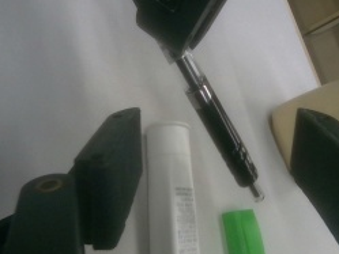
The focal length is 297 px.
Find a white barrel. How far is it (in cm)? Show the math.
Pixel: (172, 197)
Edge pixels: (148, 198), (194, 196)
Apparent span = √((194 - 148)² + (198 - 196)²) = 46 px
Actual span ≈ 2.4 cm
Distance = focal length × actual span / apparent span = 297 × 2.4 / 46 = 15.5 cm
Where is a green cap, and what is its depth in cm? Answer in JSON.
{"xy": [245, 241], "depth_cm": 18.8}
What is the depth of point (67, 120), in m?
0.146
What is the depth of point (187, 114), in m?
0.213
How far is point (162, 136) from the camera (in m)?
0.160
